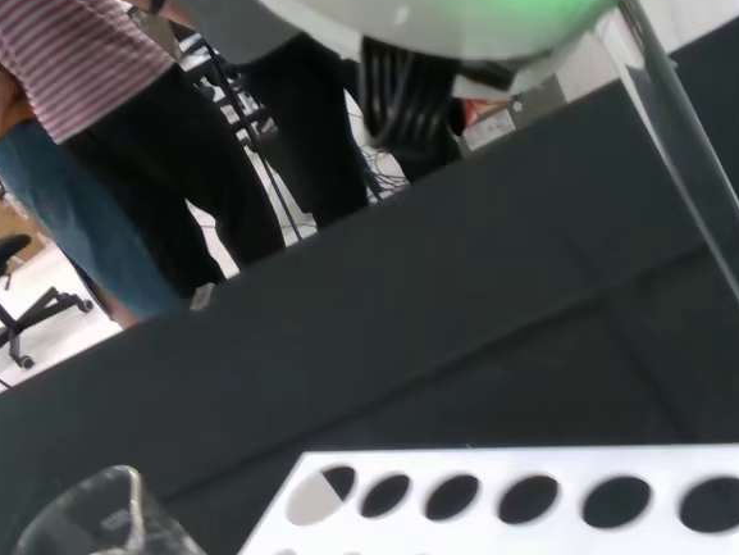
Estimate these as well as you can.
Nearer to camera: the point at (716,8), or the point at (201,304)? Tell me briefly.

Looks like the point at (201,304).

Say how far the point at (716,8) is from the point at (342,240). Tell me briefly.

Around 119.3 cm.

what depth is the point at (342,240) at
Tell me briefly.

About 75.6 cm.

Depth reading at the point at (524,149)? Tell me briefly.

It's 72.0 cm away.

